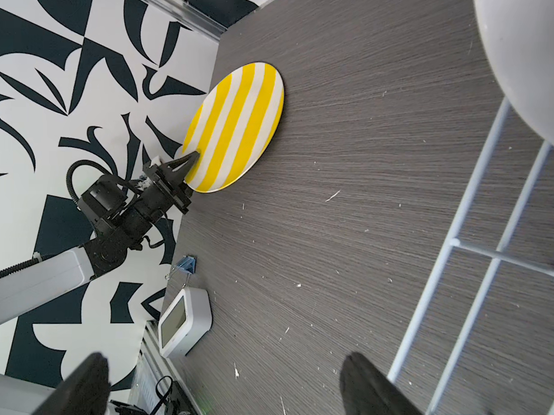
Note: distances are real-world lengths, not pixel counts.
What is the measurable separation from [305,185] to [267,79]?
0.684 feet

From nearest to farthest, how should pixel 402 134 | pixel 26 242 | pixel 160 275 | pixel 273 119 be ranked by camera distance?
pixel 402 134
pixel 273 119
pixel 26 242
pixel 160 275

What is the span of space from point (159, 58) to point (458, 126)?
0.662m

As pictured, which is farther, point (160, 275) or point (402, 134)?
point (160, 275)

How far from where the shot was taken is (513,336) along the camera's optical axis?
258mm

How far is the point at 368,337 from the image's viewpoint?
0.338 m

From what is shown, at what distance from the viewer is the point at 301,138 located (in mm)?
464

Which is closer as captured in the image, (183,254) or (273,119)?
(273,119)

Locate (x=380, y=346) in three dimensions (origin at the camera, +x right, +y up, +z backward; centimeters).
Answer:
(9.9, -12.8, -32.8)

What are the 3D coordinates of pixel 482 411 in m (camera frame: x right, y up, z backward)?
(0.151, -0.142, -0.263)

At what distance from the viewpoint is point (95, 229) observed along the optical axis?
1.603 ft

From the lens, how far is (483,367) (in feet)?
0.877

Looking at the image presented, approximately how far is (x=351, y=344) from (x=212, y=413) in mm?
304

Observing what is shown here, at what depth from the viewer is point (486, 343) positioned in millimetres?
268

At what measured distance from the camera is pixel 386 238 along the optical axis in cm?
34.1

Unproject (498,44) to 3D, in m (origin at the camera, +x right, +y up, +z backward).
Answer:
(0.095, 0.067, -0.148)

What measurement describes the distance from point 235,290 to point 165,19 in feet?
2.053

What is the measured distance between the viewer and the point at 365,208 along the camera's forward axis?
0.366m

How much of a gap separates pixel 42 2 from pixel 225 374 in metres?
0.751

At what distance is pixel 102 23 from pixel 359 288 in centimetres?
71.3

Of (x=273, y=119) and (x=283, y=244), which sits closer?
(x=283, y=244)

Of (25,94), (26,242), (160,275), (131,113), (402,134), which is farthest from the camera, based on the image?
(160,275)

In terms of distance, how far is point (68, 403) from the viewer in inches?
2.49
